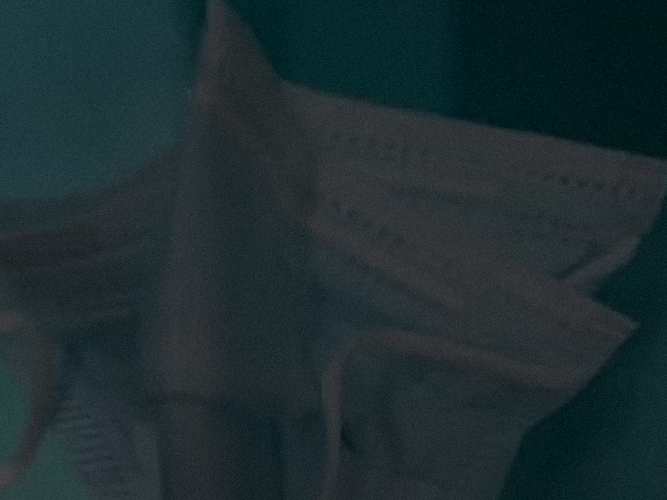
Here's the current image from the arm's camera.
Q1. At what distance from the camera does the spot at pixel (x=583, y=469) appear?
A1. About 22.7 cm

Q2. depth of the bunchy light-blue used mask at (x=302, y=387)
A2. About 13.6 cm

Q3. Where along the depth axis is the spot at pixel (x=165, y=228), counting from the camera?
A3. About 12.5 cm

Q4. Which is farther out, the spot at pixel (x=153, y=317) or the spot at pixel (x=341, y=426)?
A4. The spot at pixel (x=341, y=426)

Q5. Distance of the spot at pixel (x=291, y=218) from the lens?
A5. About 13.6 cm

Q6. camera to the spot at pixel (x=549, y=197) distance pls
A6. About 14.4 cm

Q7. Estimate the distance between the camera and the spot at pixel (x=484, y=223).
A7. About 14.6 cm

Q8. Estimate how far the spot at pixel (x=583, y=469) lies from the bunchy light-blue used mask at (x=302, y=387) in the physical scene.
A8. About 11.8 cm

